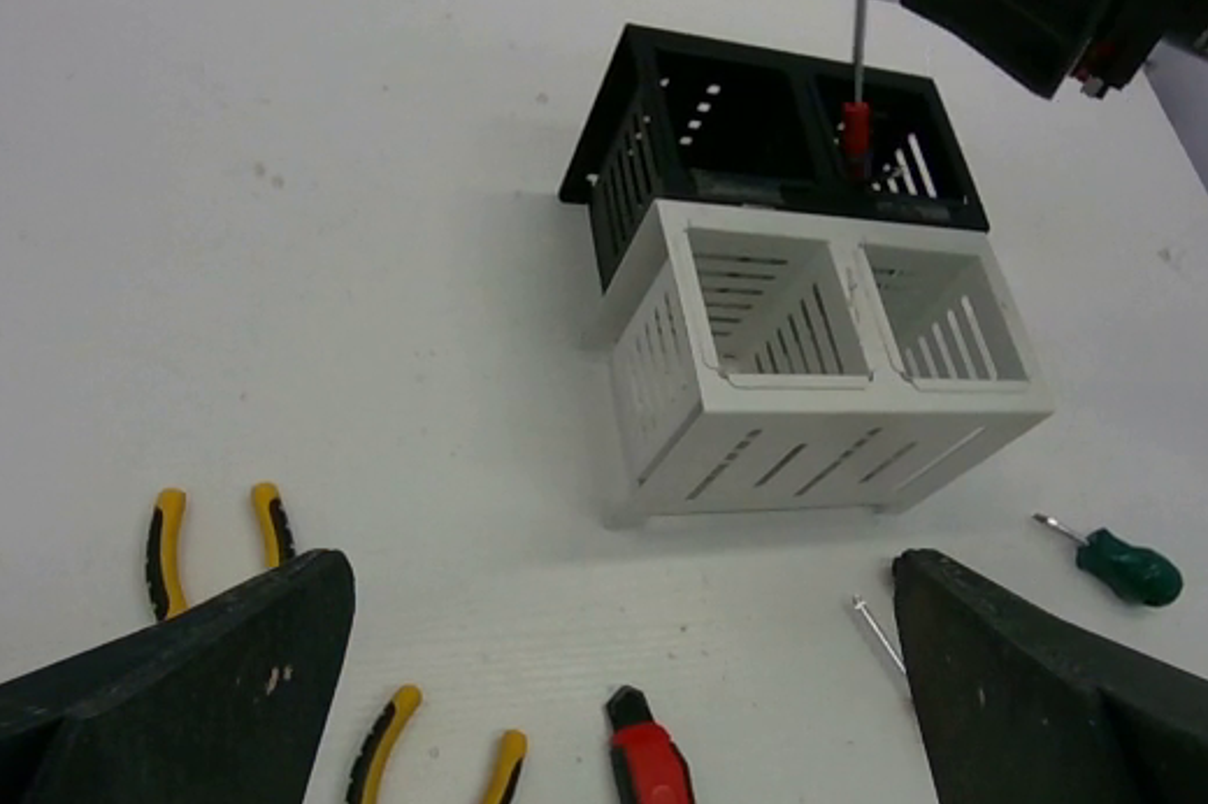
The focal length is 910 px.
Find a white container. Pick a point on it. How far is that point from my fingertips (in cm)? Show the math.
Where the fingertips would meet: pixel (620, 567), depth ≈ 14.9 cm
White container: pixel (777, 414), depth ≈ 36.9 cm
Ahead = object depth - fingertip depth = 36.9 - 14.9 = 22.0 cm
Right of the fingertips ≈ 5.5 cm
Down from the fingertips ≈ -3.8 cm
Total distance = √(ahead² + right² + down²) = √(22.0² + 5.5² + (-3.8)²) = 23.0 cm
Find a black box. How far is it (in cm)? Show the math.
Position in the image: (700, 119)
Edge pixels: (569, 163), (941, 107)
Size in pixels = √((941 - 569)² + (163 - 107)²) = 376 px
Real size ≈ 20.8 cm
Distance from the camera = focal length × real size / size in pixels = 910 × 20.8 / 376 = 50.3 cm
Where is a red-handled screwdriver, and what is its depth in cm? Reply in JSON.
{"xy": [853, 112], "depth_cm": 47.7}
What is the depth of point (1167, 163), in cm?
80.3
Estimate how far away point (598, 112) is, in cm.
48.0
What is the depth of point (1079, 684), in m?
0.087
